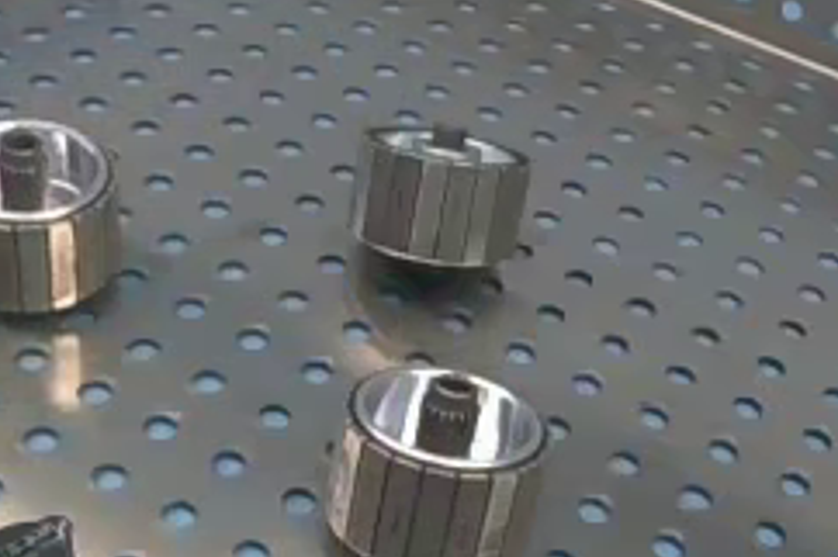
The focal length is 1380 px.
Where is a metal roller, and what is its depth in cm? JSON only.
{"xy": [441, 454], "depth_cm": 24.9}
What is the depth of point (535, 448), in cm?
24.6
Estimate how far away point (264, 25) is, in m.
0.39
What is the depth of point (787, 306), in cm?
33.9
